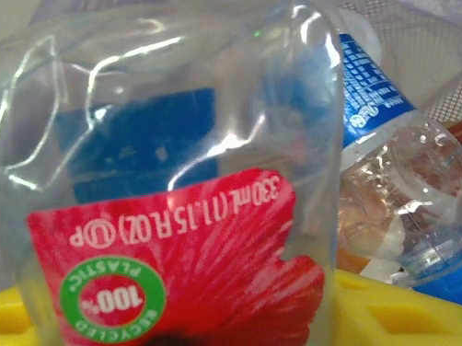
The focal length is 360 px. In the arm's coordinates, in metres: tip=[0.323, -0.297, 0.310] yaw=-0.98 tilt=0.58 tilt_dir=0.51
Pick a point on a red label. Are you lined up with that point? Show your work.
Red label: pixel (179, 202)
Going straight down, the gripper lands at: (204, 285)
Gap right in the image ≈ -0.006 m
Gap up in the image ≈ 0.022 m
Image right, in the arm's axes = (cos(yaw), sin(yaw)) = (cos(-0.98), sin(-0.98)) = (0.557, -0.830)
Image up, in the arm's axes = (-sin(yaw), cos(yaw)) = (0.830, 0.557)
Move = gap right × image right + gap up × image up = -0.006 × (0.557, -0.830) + 0.022 × (0.830, 0.557) = (0.015, 0.017) m
Target = tip + move = (0.323, -0.297) + (0.015, 0.017) = (0.338, -0.280) m
Length of the move = √(0.015² + 0.017²) = 0.023 m
Lined up (within 0.02 m)? 0.023 ≥ 0.02, so no
